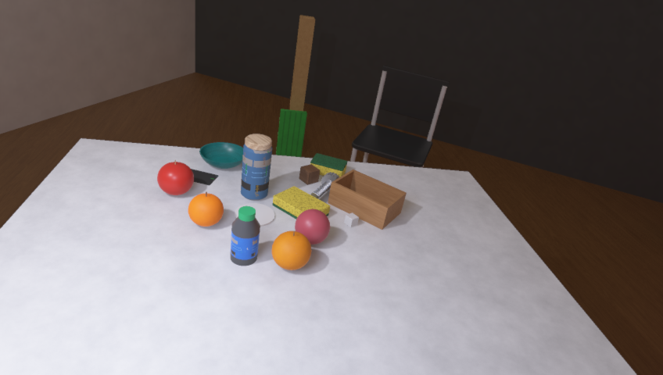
**Need depth of the jar at pixel (256, 166) from the camera. Report lengths in cm. Format: JSON**
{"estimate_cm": 94.7}

**Give me the direct distance from the jar at pixel (256, 166) to the spot at pixel (373, 180). Report lengths in cm. Format: JSON**
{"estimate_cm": 29.0}

**Which has more distance from the camera: the spot at pixel (392, 189) or the bottle at pixel (245, 237)? Format: JSON**
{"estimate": "spot at pixel (392, 189)"}

**From the camera, how far is the sponge at pixel (329, 164), in cm? Format: JSON**
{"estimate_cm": 114.3}

**How far from the camera would you say the spot at pixel (373, 180) is, in cm? Format: JSON**
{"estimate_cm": 105.6}

**The spot at pixel (221, 205) or the spot at pixel (30, 308): which one is farther away from the camera? Format: JSON**
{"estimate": "spot at pixel (221, 205)"}

**Let me know the depth of the spot at pixel (241, 219). Report lengths in cm. Format: JSON**
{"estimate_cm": 76.3}

**Tell me the distance from the viewpoint to the spot at pixel (186, 186). Report lengths in cm. Format: JSON**
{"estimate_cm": 94.1}

